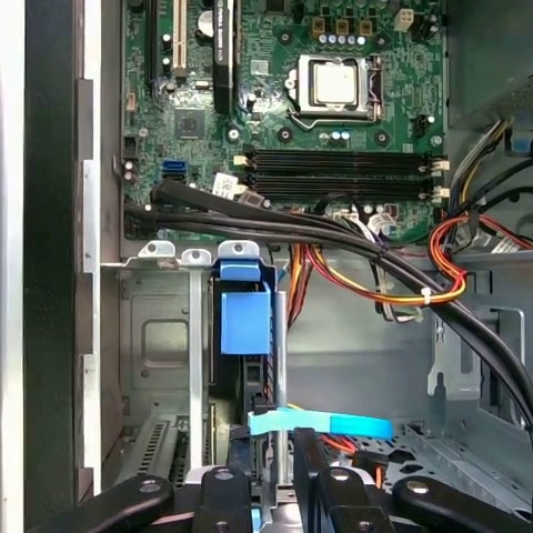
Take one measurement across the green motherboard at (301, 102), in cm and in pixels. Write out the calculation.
True span ≈ 24.5 cm
Edges: (123, 102), (443, 102)
Span in pixels = 443 − 123 = 320 px
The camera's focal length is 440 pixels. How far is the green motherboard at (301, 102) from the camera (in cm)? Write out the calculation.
Depth = focal length × true span / span in pixels = 440 × 24.5 / 320 = 33.7 cm
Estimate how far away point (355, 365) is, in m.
0.35
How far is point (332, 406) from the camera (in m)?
0.35
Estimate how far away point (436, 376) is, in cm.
29.3
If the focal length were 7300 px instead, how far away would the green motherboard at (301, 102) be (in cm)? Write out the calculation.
Depth = focal length × true span / span in pixels = 7300 × 24.5 / 320 = 558.9 cm
